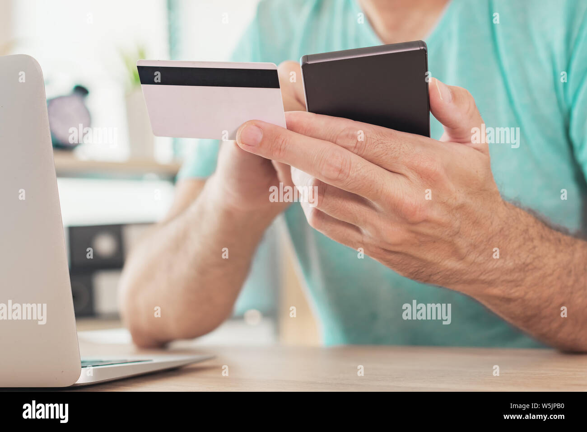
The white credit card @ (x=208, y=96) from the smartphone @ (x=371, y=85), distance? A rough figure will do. 4 inches
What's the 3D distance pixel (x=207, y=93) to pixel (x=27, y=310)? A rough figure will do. 6 inches
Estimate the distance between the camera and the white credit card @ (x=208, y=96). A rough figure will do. 18 inches
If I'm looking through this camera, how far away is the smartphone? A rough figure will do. 18 inches
